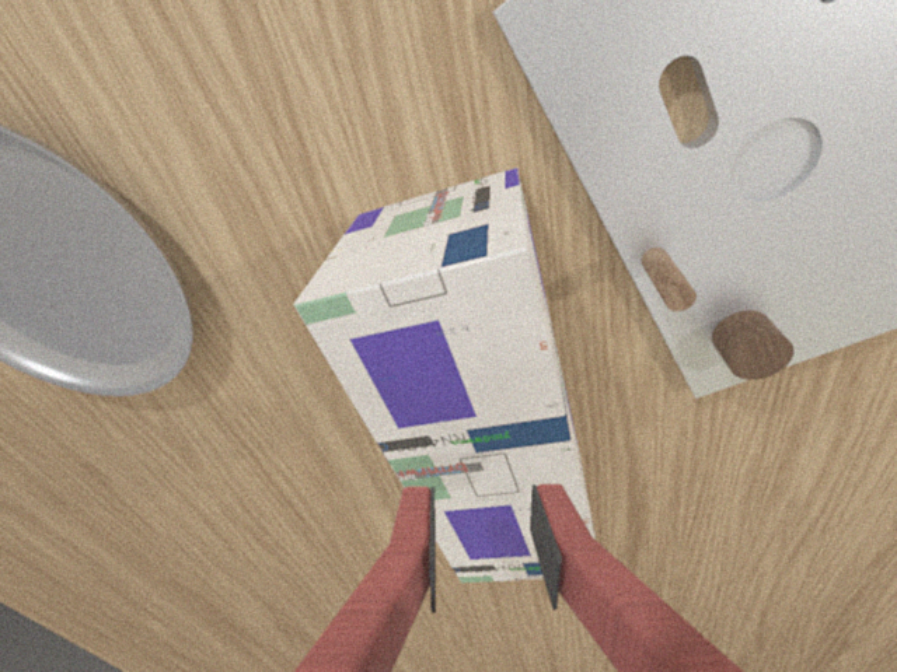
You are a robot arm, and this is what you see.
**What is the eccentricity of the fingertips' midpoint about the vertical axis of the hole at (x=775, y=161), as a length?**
about 14cm

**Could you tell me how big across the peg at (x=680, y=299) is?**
about 1cm

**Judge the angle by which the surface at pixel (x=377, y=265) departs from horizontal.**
about 90 deg

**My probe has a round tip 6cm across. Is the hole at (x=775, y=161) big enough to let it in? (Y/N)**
N

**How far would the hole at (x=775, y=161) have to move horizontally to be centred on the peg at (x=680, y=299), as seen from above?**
about 5cm

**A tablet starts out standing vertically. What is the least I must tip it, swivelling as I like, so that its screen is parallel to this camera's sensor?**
about 54 deg

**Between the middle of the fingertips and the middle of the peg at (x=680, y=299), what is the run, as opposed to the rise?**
about 8cm

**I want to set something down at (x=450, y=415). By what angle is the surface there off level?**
about 0 deg

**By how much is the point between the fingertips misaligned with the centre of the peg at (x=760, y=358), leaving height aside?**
about 12cm

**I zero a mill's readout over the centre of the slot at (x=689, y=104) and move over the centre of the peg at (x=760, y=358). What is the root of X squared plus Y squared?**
about 11cm

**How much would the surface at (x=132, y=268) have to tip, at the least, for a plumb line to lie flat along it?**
about 90 deg

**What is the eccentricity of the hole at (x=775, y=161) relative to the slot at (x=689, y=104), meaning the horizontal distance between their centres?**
about 4cm

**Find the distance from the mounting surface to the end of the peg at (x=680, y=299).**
about 3cm

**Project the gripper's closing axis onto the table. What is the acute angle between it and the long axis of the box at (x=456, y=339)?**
about 72 deg

